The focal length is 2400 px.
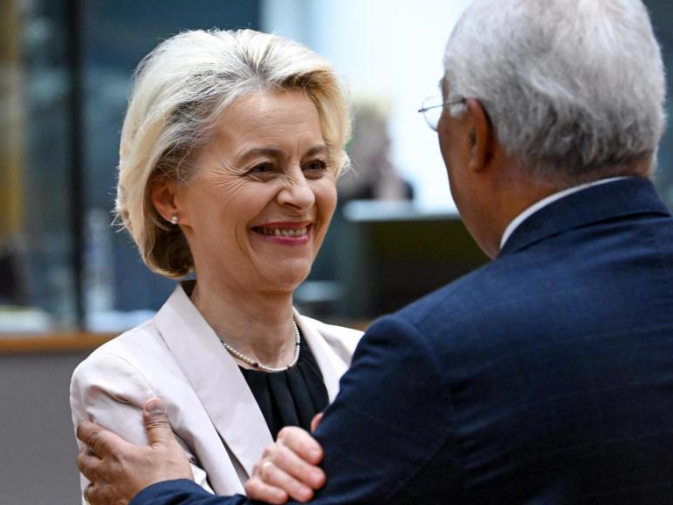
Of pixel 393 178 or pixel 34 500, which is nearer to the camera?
pixel 34 500

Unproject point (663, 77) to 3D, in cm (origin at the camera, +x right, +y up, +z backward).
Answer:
(40, 21, -295)

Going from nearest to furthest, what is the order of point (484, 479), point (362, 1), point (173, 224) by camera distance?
point (484, 479) < point (173, 224) < point (362, 1)

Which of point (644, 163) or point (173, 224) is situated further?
point (173, 224)

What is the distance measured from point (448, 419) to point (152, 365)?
114cm

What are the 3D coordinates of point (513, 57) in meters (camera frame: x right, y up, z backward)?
(0.21, 0.23, -2.83)

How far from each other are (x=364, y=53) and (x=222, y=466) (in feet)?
34.2

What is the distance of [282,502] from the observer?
2.89 metres

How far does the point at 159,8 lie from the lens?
12014 mm

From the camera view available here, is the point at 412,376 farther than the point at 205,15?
No

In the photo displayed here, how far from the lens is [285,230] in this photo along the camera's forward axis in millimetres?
4083

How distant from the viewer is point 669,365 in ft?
9.06

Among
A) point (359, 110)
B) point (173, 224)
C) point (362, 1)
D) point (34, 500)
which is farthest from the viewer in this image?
point (362, 1)

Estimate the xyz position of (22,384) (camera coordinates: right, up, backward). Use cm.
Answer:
(-118, -49, -901)

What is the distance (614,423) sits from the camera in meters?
2.71

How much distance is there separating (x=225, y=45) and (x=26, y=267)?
6.76 meters

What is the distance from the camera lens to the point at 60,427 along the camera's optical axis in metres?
8.92

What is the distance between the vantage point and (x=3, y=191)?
1140cm

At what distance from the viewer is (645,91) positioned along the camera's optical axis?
2846 mm

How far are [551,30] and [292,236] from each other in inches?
53.0

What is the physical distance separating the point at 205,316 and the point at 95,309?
6.07 metres

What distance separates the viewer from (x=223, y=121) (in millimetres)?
4002

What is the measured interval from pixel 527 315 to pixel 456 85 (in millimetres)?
357
